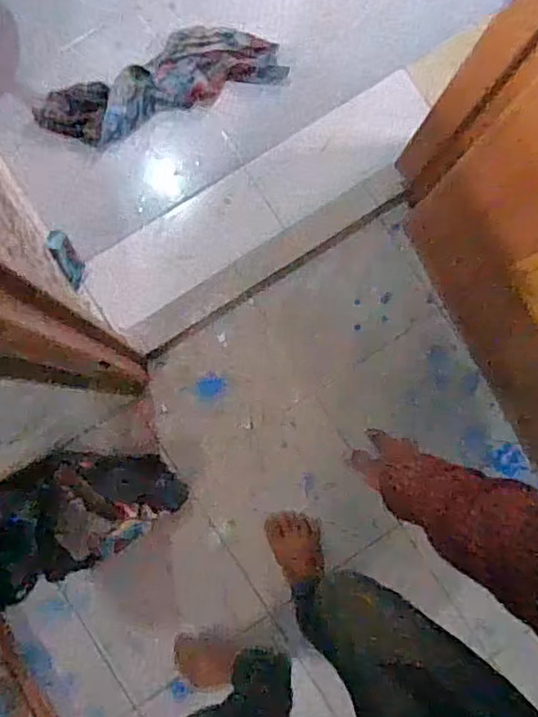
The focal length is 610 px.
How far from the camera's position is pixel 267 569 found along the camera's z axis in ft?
3.701

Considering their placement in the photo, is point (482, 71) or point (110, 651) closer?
point (482, 71)

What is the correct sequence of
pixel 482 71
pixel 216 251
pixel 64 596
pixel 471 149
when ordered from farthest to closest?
pixel 216 251, pixel 64 596, pixel 471 149, pixel 482 71

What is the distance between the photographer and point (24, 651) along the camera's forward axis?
3.531 feet

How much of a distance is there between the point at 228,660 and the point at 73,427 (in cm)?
50.2

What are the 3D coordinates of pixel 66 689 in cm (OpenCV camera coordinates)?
(-35.9, 58.8, 107.7)

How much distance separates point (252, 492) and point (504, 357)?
0.530 meters

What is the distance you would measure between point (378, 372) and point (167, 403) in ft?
1.334

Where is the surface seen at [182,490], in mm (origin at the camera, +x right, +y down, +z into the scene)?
(-163, 249, 1150)

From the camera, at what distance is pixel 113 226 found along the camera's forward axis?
1242mm

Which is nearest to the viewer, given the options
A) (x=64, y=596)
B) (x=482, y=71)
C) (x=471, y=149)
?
(x=482, y=71)

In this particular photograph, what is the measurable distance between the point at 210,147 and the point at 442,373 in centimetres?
64.5

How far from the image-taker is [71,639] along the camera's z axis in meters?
1.096

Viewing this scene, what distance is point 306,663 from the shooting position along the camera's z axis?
3.549 feet

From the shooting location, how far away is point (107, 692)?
1089 millimetres

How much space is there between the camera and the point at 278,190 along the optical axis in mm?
1232

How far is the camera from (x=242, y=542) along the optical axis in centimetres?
113.6

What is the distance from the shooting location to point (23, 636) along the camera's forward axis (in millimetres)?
1079

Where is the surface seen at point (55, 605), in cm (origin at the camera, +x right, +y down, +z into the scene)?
(-38.6, 44.8, 110.1)

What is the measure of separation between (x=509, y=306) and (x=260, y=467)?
54.3 centimetres

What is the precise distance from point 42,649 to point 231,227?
0.868 meters

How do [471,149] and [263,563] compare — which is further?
[263,563]

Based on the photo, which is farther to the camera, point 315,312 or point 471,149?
point 315,312
